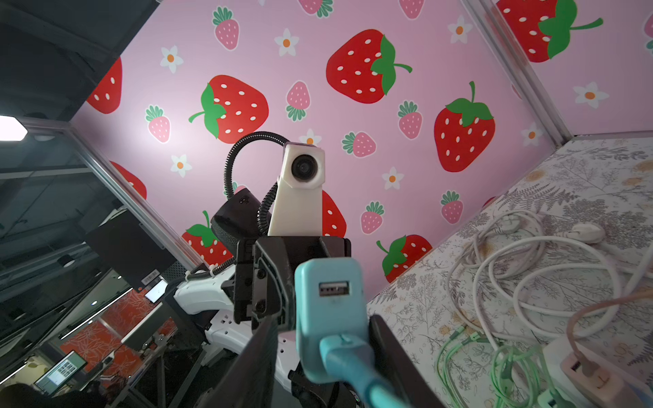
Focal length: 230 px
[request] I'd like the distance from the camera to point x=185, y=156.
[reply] 0.667 m
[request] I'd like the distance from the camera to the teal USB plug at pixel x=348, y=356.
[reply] 0.076 m
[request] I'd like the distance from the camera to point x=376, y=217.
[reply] 0.691 m
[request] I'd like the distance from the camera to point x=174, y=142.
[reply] 0.660 m
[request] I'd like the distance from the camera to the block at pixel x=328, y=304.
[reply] 0.084 m
